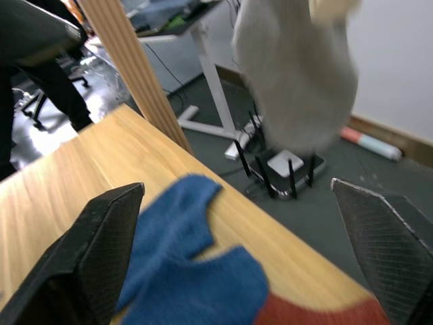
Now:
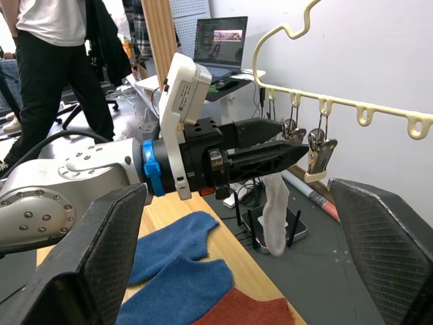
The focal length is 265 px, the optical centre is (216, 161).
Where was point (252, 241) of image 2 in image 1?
[267, 190]
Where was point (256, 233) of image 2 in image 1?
[270, 180]
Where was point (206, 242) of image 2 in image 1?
[207, 221]
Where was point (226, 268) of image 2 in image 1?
[251, 259]
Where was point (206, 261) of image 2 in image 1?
[214, 255]
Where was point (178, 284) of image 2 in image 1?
[175, 305]
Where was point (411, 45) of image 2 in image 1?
out of view
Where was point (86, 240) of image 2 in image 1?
on the gripper
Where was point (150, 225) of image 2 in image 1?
hidden
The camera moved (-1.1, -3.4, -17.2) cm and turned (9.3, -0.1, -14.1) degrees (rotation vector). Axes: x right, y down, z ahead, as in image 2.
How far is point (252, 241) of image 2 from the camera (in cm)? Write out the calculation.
In image 1: (267, 190)
Lens distortion: small
With the camera's turn undone = (267, 190) rotated by (-9.3, 0.1, 14.1) degrees = (255, 247)
Shift in y = 247 − 241 = 6 px, too small to triangulate
Estimated depth ≈ 112.8 cm
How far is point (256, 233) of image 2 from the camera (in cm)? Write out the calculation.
In image 1: (270, 180)
Lens distortion: small
With the camera's turn undone = (270, 180) rotated by (-9.3, 0.1, 14.1) degrees = (260, 237)
Shift in x = 260 − 256 = 4 px, too small to triangulate
Estimated depth ≈ 114.3 cm
